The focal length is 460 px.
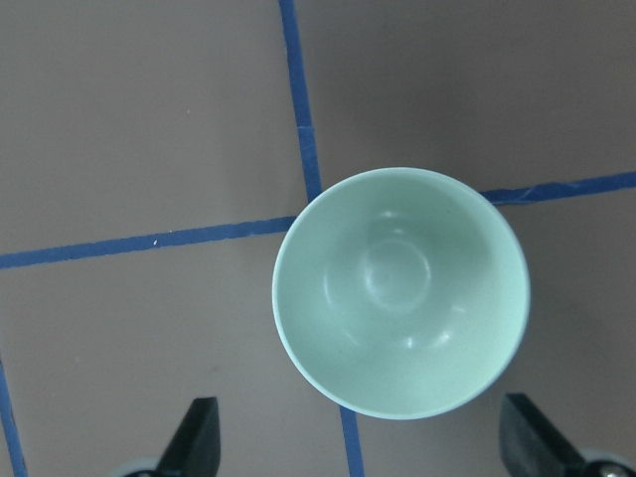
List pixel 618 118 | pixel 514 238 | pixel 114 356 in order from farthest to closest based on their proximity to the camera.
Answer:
pixel 114 356 → pixel 618 118 → pixel 514 238

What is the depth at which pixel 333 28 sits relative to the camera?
0.280m

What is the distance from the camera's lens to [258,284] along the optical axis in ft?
0.982

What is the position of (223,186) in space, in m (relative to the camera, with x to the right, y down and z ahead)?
(-0.062, -0.034, 0.294)

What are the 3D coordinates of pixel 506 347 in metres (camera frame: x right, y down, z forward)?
(0.099, 0.057, 0.245)

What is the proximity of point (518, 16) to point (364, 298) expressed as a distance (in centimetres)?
19.3

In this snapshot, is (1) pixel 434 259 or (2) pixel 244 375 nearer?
(1) pixel 434 259

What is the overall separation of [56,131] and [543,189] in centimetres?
30.9

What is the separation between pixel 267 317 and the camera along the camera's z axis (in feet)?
0.989

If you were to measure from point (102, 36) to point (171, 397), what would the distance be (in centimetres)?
23.7

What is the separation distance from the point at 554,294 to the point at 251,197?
0.660ft

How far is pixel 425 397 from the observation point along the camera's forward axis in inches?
10.07

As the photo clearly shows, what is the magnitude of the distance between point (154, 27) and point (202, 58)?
0.035 metres

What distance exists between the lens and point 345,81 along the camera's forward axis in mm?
283

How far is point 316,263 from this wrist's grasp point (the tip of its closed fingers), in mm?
120

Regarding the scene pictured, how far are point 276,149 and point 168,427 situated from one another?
0.660 ft

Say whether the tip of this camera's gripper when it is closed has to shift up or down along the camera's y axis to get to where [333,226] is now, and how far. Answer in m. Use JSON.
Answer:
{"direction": "up", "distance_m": 0.066}

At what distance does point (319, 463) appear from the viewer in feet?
1.019

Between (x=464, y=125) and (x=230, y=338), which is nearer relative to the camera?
(x=464, y=125)

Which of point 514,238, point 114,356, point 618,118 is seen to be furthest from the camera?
point 114,356

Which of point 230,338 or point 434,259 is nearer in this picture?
point 434,259

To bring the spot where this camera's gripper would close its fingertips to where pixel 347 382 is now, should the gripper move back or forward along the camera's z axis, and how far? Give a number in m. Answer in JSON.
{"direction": "forward", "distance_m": 0.095}

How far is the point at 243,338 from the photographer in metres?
0.304

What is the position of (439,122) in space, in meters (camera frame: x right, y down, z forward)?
(0.073, -0.072, 0.283)

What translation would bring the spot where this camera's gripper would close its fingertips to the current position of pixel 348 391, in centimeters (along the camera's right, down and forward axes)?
(0.3, 2.4, 9.0)

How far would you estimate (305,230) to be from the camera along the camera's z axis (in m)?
0.244

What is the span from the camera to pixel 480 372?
0.251 metres
